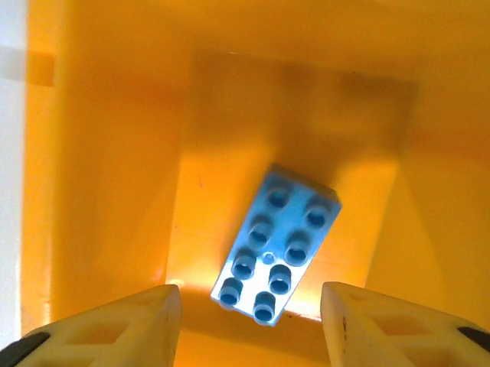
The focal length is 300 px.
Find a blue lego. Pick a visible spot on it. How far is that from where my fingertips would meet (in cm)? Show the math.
Where the fingertips would meet: pixel (251, 296), depth ≈ 9.3 cm
Blue lego: pixel (293, 212), depth ≈ 11.9 cm
Ahead = object depth − fingertip depth = 11.9 − 9.3 = 2.6 cm
Right of the fingertips ≈ 1.7 cm
Down from the fingertips ≈ -2.4 cm
Straight-line distance = √(ahead² + right² + down²) = √(2.6² + 1.7² + (-2.4)²) = 3.9 cm
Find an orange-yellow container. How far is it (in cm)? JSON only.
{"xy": [165, 105], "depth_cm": 11.7}
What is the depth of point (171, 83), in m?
0.12
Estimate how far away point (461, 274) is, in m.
0.08
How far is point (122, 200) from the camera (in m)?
0.10
